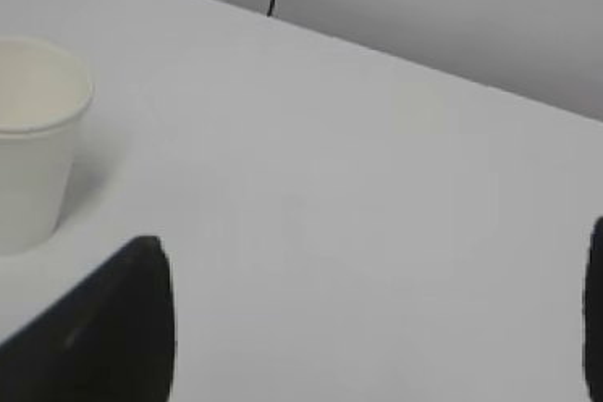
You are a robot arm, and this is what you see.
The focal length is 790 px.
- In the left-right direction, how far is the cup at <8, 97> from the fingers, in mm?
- It comes to 184 mm to the left.
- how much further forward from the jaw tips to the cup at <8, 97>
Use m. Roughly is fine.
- I'd say 0.28 m.
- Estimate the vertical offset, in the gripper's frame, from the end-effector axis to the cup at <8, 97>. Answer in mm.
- Shift 86 mm down.
